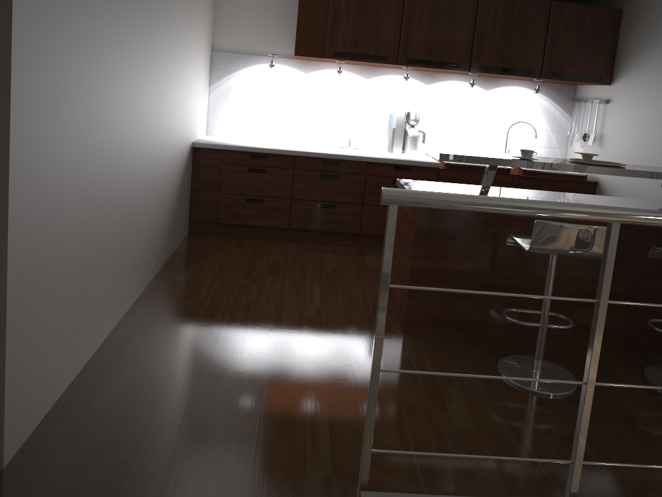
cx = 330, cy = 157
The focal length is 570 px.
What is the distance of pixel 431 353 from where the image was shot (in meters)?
3.03

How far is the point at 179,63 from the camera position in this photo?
3994 millimetres

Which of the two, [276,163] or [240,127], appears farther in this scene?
[240,127]

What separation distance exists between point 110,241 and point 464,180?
3.07 m

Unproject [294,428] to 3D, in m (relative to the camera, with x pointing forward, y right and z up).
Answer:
(2.26, -0.15, -1.08)

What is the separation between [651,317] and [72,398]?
309 centimetres

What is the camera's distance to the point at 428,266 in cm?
320

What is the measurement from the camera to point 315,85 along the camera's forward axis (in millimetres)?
5345

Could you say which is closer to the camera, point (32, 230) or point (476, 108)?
point (32, 230)

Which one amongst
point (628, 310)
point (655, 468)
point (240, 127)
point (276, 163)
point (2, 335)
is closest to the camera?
point (2, 335)

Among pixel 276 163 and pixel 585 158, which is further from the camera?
pixel 276 163

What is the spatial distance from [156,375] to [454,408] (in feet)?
4.42

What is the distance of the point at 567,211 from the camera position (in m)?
1.87

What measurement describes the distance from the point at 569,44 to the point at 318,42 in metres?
2.12

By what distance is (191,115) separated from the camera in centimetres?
457

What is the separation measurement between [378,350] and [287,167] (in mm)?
2984

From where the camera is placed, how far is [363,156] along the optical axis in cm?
480

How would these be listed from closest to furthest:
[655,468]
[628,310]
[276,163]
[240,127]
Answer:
[655,468] → [628,310] → [276,163] → [240,127]

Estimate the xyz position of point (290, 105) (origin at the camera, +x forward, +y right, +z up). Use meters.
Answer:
(5.36, -0.38, 0.49)

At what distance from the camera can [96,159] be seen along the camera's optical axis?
2515 mm

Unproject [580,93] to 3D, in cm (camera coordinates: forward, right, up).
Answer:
(536, 237, 61)

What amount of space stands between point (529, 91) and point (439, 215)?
2788 mm

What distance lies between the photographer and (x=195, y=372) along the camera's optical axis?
262 centimetres
